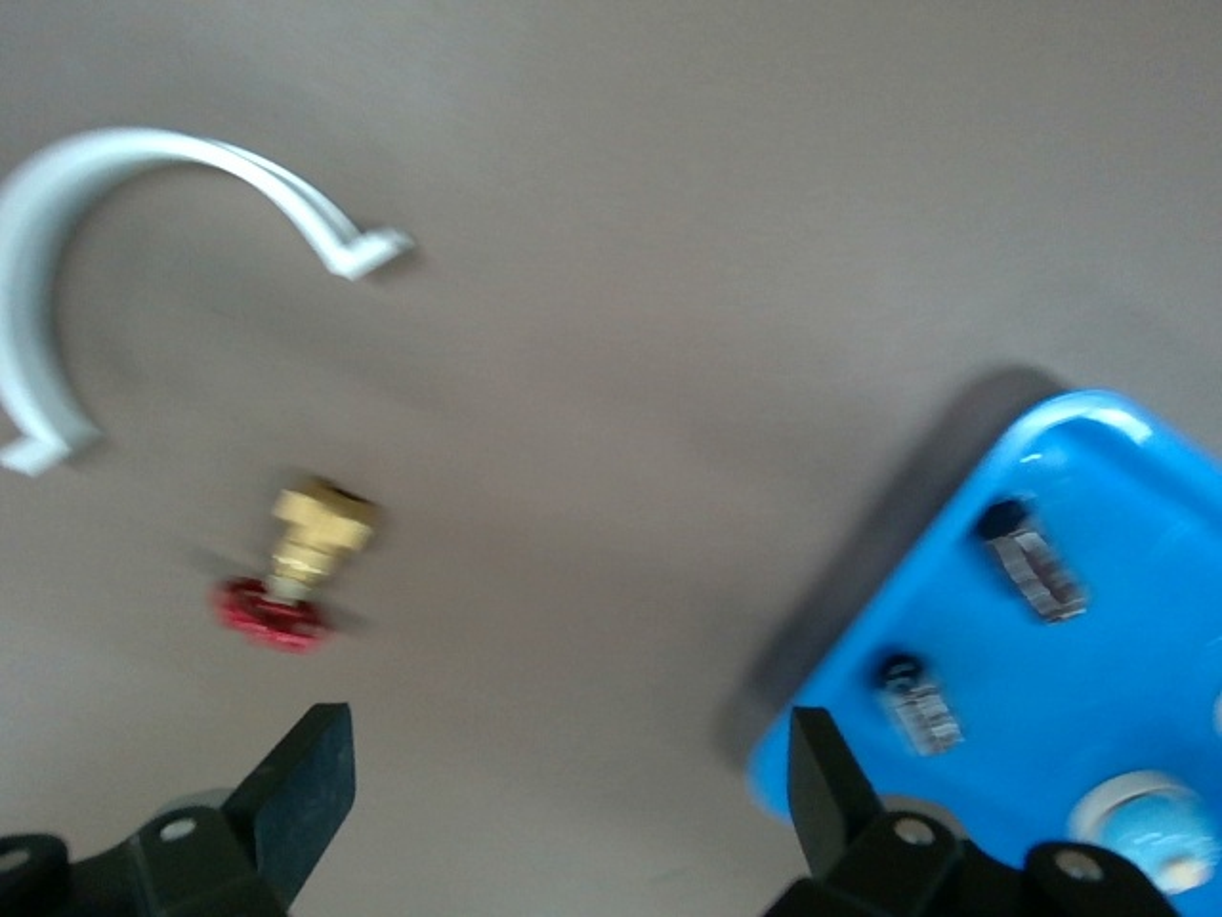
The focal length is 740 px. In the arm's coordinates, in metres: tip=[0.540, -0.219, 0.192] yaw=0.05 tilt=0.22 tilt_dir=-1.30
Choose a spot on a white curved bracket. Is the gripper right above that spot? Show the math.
White curved bracket: at (62, 180)
Where the gripper would land: (574, 472)
Offset right in the image ≈ -0.197 m
Offset up in the image ≈ 0.133 m
Image right, in the arm's axes = (cos(yaw), sin(yaw)) = (cos(0.05), sin(0.05)) = (0.999, 0.050)
Image up, in the arm's axes = (-sin(yaw), cos(yaw)) = (-0.050, 0.999)
Move = offset right · image right + offset up · image up = -0.197 · (0.999, 0.050) + 0.133 · (-0.050, 0.999) = (-0.203, 0.123) m
Goal = tip + move = (0.540, -0.219) + (-0.203, 0.123) = (0.337, -0.096) m
Length of the move = √((-0.203)² + 0.123²) = 0.237 m
Lined up (within 0.02 m)? 0.237 ≥ 0.02, so no
